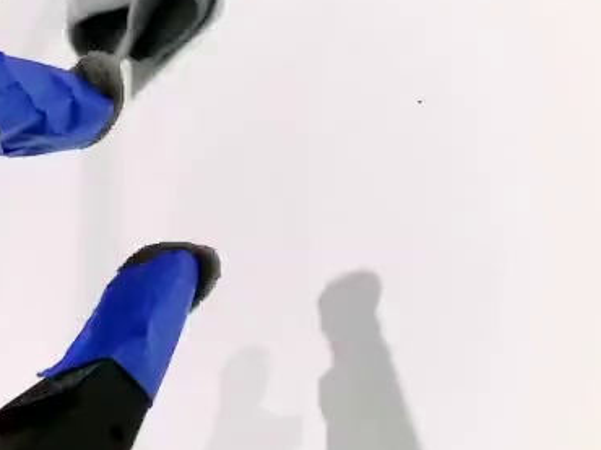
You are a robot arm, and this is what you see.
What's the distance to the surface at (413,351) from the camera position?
15.1 centimetres
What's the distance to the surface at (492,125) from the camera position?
15.2 centimetres
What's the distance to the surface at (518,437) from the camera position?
12.9 centimetres
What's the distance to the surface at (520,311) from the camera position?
13.5 centimetres
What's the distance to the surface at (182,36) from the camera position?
28.3 centimetres
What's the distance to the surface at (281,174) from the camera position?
20.5 centimetres
